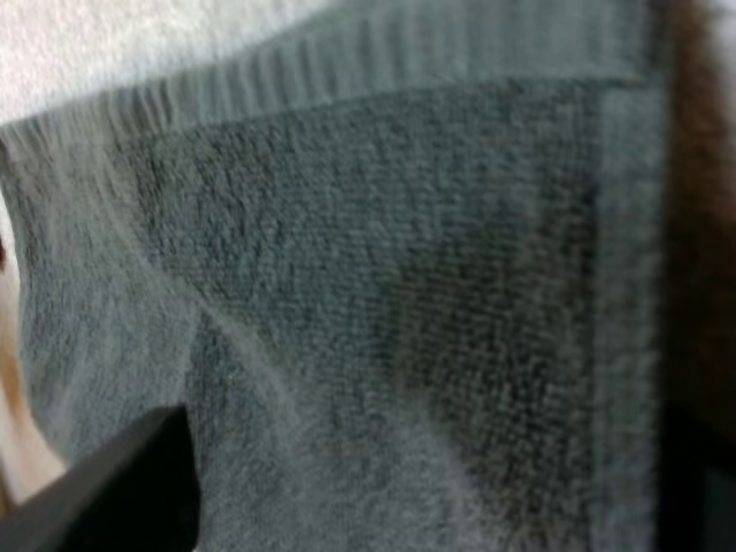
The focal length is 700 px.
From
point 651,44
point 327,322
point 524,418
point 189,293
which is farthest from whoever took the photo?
point 189,293

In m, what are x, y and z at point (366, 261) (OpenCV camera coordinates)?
(-0.002, -0.005, 0.131)

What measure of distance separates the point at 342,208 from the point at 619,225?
57 mm

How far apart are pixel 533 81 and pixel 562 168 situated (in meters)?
0.013

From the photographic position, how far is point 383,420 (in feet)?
0.452

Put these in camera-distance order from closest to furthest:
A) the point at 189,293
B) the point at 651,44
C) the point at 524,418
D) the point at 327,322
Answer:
1. the point at 651,44
2. the point at 524,418
3. the point at 327,322
4. the point at 189,293

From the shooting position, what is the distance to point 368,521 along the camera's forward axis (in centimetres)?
15.0

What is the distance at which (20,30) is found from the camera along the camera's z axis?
27.3 cm

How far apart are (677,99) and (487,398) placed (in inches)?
2.08

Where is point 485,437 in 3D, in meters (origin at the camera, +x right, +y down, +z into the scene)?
(0.018, 0.025, 0.116)

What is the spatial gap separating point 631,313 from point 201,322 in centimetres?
12.5

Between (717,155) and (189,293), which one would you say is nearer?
(717,155)

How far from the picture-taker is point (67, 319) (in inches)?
10.95

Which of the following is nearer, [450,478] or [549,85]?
[549,85]

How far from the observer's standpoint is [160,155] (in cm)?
18.1

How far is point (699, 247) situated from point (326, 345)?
75mm

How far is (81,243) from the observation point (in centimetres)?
24.2

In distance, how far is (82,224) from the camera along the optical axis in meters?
0.235

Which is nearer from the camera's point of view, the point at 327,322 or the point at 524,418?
the point at 524,418

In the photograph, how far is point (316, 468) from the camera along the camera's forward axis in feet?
0.525

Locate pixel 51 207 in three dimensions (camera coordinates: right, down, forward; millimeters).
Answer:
(-118, -29, 257)

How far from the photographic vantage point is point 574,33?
9.0 centimetres

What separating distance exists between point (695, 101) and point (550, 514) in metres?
0.063
